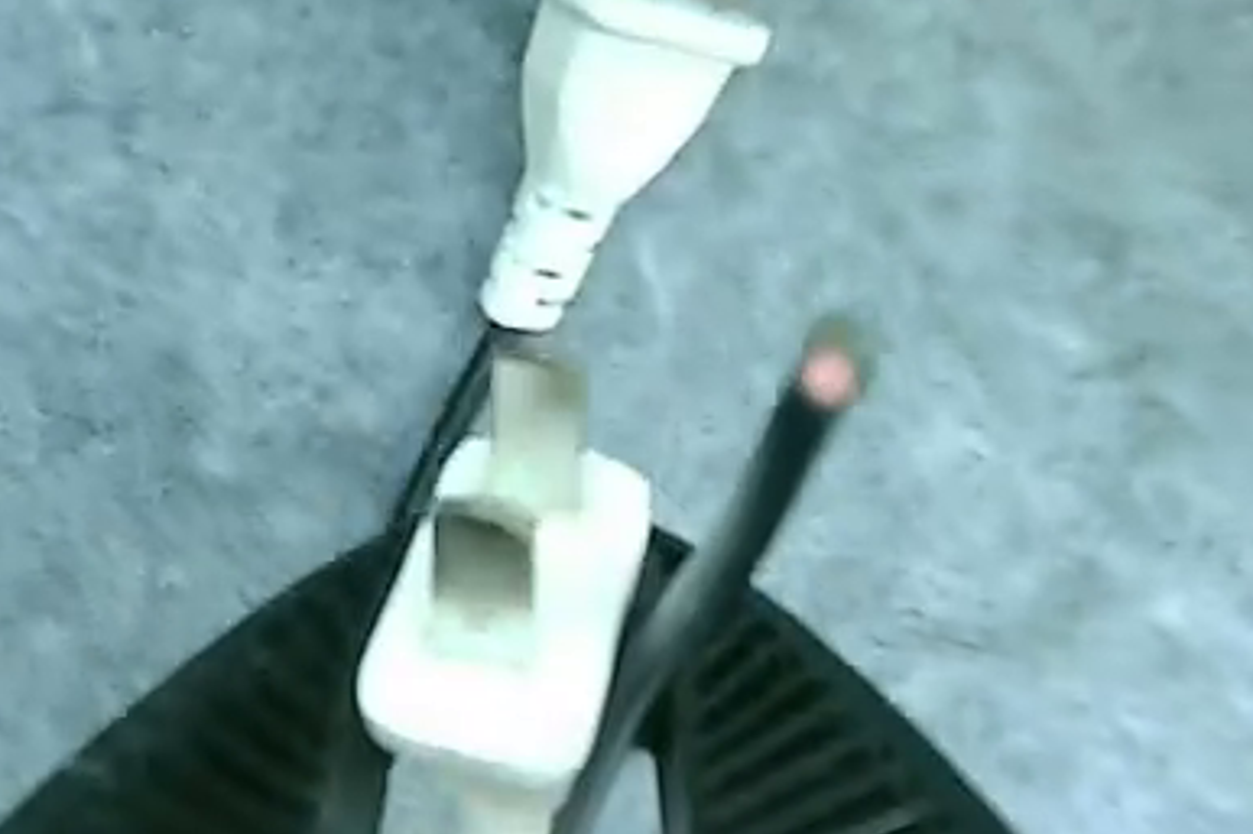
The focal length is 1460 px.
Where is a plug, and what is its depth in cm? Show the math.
Pixel: (631, 50)
Endpoints: (538, 13), (693, 132)
Span in pixels = sqrt((693 - 538)^2 + (132 - 13)^2) = 195 px
Real span: about 1.9 cm
Depth = focal length * real span / span in pixels = 1460 * 1.9 / 195 = 14.2 cm
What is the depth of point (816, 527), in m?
0.173
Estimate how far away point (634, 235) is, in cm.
16.3
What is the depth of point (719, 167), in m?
0.161
